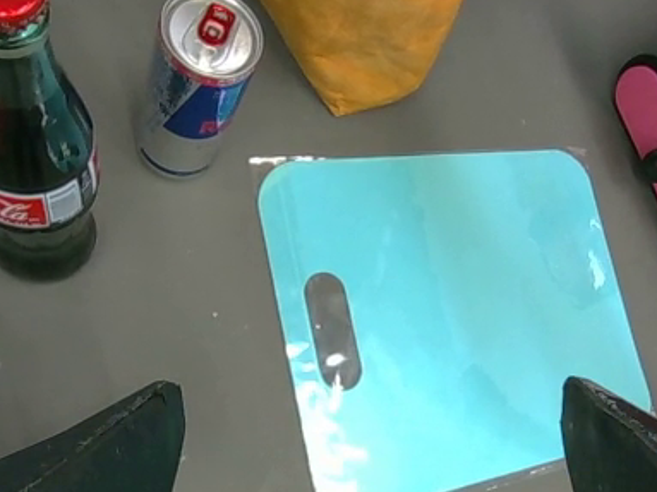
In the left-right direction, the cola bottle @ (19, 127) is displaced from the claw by 13 cm to the left.
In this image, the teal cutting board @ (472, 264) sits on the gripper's right.
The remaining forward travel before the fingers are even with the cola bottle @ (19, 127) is 13 cm.
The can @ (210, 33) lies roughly 26 cm from the fingertips.
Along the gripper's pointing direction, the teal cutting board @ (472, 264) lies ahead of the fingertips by 28 cm.
